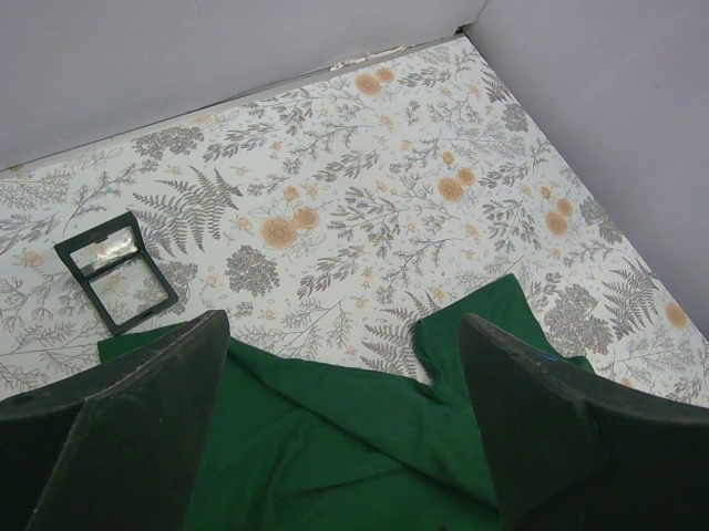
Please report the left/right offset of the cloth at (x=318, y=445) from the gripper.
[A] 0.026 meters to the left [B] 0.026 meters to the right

[A]

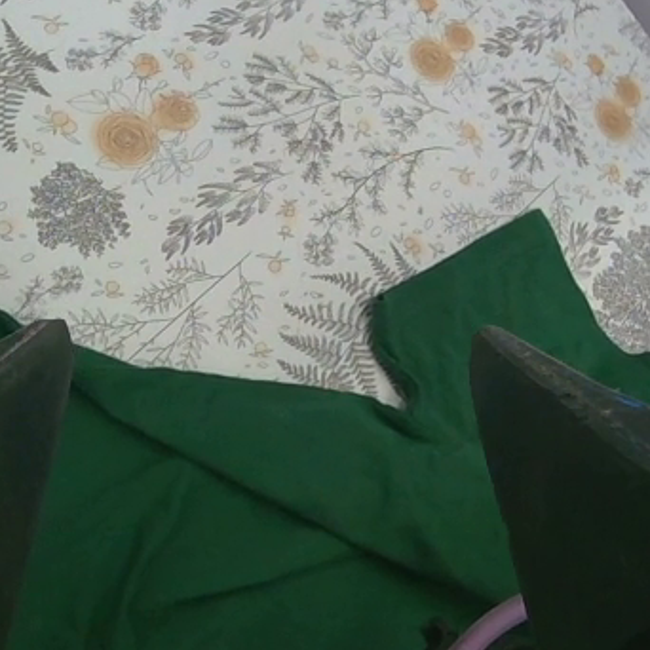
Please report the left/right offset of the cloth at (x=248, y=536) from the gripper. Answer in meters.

0.014 meters to the left

